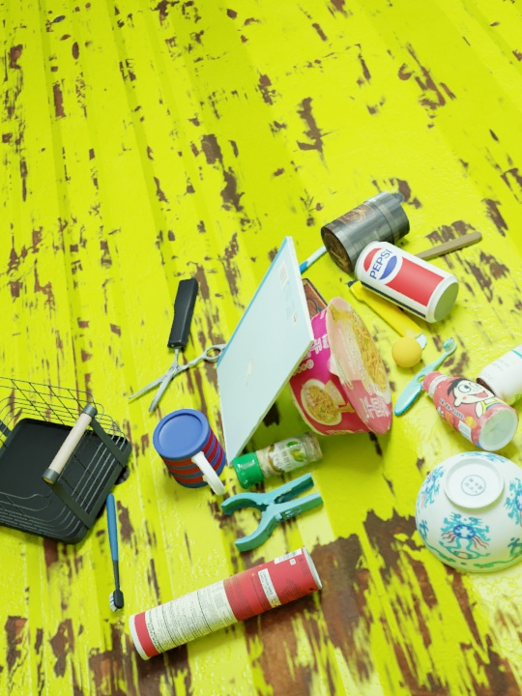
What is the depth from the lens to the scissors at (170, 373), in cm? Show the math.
Edge pixels: (149, 406), (226, 345)
True span across the view ≈ 14.0 cm
Span in pixels = √((226 − 149)² + (406 − 345)²) = 98 px
Focal length ≈ 890 px
Distance = focal length × true span ÷ span in pixels = 890 × 14.0 ÷ 98 = 127.1 cm
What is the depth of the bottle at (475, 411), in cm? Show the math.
Edge pixels: (425, 376), (511, 439)
True span across the view ≈ 13.0 cm
Span in pixels = √((511 − 425)² + (439 − 376)²) = 107 px
Distance = focal length × true span ÷ span in pixels = 890 × 13.0 ÷ 107 = 108.1 cm
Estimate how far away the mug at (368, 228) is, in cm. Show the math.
Edge pixels: (324, 246), (403, 198)
True span across the view ≈ 13.6 cm
Span in pixels = √((403 − 324)² + (246 − 198)²) = 92 px
Distance = focal length × true span ÷ span in pixels = 890 × 13.6 ÷ 92 = 131.6 cm
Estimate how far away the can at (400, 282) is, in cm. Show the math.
Edge pixels: (358, 257), (453, 304)
True span across the view ≈ 14.6 cm
Span in pixels = √((453 − 358)² + (304 − 257)²) = 106 px
Distance = focal length × true span ÷ span in pixels = 890 × 14.6 ÷ 106 = 122.6 cm
